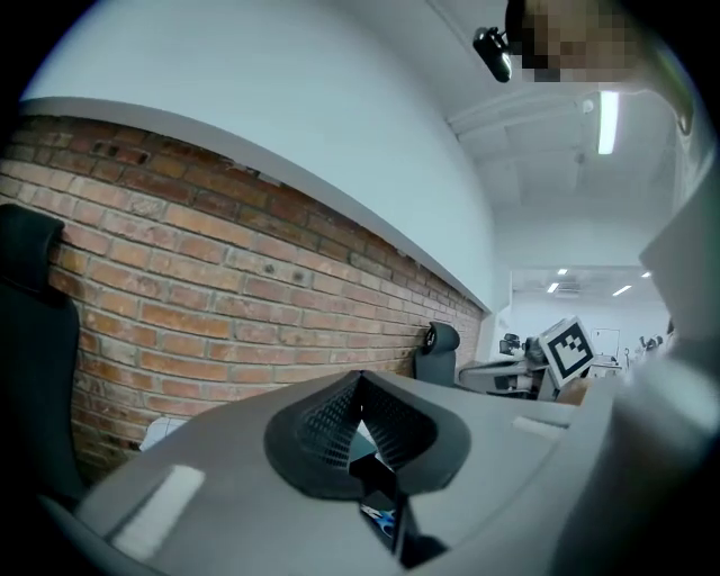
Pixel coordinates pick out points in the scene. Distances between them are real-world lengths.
distance from the spot at (289, 181) to the spot at (369, 181) is roughly 224 mm
distance from the spot at (219, 297) to the spot at (268, 242) is roughly 185 mm
distance from the spot at (308, 207) to the spot at (295, 317) is roughly 332 mm
Along the camera's viewing axis, the spot at (289, 181) is 376 mm out.
